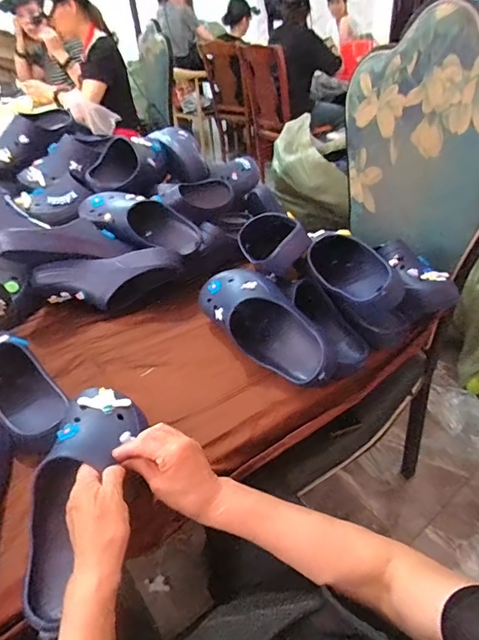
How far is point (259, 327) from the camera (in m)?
0.642
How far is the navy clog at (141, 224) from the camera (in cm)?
88.0
